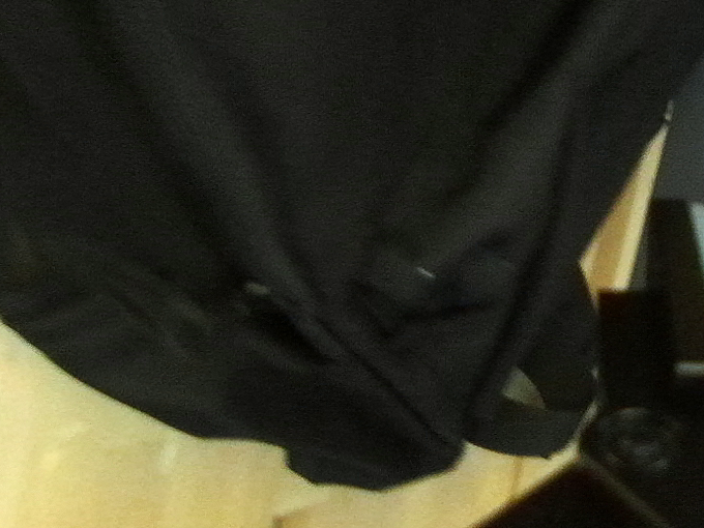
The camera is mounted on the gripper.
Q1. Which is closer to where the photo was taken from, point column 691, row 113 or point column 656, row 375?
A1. Point column 656, row 375 is in front.

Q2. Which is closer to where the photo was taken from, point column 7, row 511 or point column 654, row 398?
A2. Point column 654, row 398 is in front.

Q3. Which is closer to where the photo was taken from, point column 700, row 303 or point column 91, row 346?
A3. Point column 700, row 303 is in front.

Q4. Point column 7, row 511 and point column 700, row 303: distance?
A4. roughly 12.5 inches

